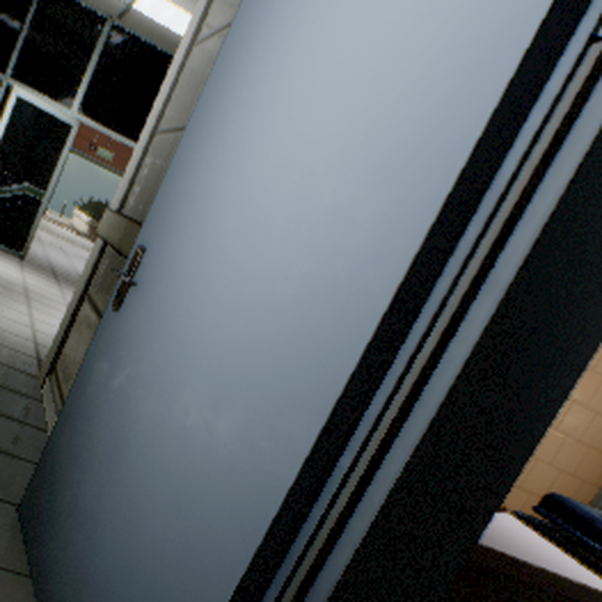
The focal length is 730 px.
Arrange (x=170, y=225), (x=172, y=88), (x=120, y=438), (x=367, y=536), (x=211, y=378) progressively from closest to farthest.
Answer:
(x=367, y=536), (x=211, y=378), (x=120, y=438), (x=170, y=225), (x=172, y=88)

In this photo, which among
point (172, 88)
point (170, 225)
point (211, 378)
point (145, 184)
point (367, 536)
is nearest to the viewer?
point (367, 536)

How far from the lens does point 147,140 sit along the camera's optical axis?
4213mm

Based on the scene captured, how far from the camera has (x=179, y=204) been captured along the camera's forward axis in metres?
2.22

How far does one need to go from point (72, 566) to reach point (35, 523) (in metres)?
0.47

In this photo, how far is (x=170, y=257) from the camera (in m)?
2.11

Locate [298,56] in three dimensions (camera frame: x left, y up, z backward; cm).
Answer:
(3, 56, -190)

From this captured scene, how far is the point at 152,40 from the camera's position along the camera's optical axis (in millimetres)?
10077

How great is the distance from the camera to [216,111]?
2260mm

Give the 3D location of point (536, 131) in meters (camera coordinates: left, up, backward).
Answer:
(-0.33, 0.23, -1.21)

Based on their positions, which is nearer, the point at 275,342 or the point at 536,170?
the point at 536,170

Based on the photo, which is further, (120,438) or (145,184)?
(145,184)

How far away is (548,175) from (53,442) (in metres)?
1.80

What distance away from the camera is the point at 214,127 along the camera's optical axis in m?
2.22

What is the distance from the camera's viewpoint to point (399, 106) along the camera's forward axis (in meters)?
1.43

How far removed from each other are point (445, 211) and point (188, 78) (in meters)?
3.07

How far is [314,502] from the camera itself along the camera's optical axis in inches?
48.5

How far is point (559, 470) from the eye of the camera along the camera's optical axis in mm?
5871

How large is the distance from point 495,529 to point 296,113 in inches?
43.0

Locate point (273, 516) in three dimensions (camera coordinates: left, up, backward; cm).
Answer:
(5, -36, -120)

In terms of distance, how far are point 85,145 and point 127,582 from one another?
22.3 m

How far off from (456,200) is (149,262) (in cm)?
124
